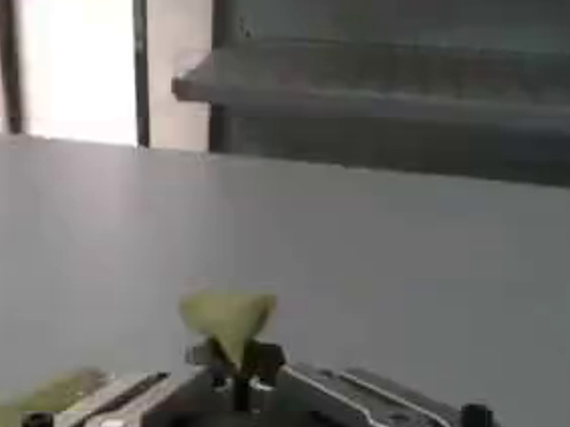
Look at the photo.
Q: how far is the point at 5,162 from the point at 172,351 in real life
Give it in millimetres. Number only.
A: 318
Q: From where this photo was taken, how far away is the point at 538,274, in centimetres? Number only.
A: 41.9
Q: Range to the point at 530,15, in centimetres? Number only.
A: 134.8
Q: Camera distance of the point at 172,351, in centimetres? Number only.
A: 32.4
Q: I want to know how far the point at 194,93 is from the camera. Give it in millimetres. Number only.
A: 1135
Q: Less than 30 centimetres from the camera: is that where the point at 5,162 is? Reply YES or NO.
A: NO
